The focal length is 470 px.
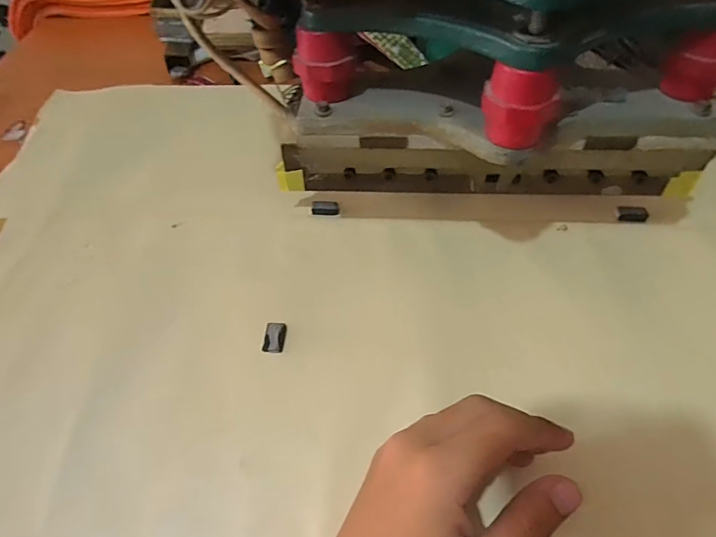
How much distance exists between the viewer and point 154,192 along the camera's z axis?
444 millimetres

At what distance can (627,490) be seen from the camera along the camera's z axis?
0.270 meters

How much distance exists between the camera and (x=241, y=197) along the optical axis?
43.5cm

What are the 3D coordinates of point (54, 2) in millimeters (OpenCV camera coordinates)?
(-485, -426, 747)

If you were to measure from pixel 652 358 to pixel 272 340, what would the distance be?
0.258m

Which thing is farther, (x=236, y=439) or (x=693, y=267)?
(x=693, y=267)

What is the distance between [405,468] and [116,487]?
0.182 metres

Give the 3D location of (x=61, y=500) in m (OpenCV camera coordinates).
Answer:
(-0.175, 0.137, 0.275)

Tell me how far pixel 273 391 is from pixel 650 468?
0.767 feet

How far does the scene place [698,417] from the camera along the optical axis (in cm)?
28.6

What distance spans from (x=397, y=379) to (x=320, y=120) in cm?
17.7

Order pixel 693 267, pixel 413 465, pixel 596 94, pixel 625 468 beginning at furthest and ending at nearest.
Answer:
1. pixel 693 267
2. pixel 596 94
3. pixel 625 468
4. pixel 413 465

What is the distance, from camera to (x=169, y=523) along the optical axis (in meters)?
0.263

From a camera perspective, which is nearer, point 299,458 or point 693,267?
point 299,458

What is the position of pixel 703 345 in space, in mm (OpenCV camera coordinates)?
(237, 53, 321)

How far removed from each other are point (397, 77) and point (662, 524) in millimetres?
329

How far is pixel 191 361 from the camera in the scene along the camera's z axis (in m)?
0.329

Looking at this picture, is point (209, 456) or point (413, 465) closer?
point (413, 465)

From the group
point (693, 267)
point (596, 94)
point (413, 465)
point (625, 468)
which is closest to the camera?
point (413, 465)

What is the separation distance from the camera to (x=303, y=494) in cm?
27.4

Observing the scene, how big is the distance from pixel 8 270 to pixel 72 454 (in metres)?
0.194

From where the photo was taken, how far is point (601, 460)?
0.909 feet

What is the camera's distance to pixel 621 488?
27.0 centimetres
